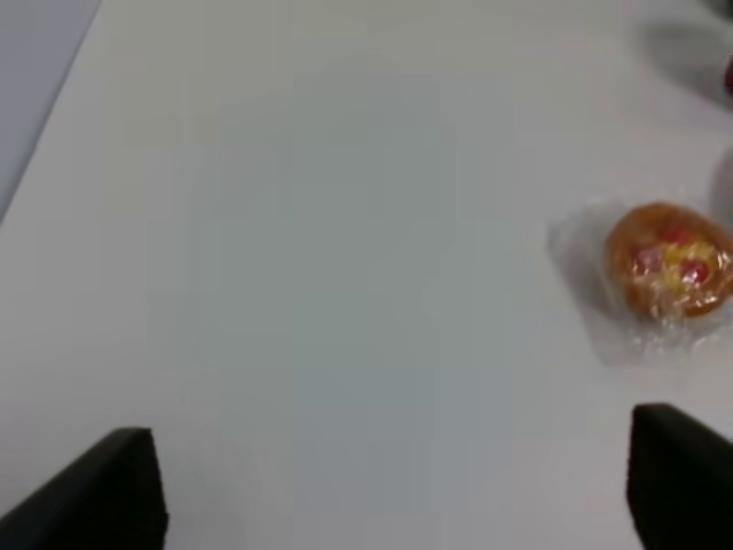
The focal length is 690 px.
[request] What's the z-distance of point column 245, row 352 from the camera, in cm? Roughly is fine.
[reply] approx. 42cm
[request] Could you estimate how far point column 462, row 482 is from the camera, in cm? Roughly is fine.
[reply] approx. 37cm
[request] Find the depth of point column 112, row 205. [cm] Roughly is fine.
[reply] approx. 49cm
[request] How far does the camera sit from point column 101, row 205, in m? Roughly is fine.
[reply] approx. 0.49m
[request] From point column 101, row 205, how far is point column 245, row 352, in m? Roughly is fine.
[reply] approx. 0.17m
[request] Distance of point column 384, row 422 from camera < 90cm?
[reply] yes
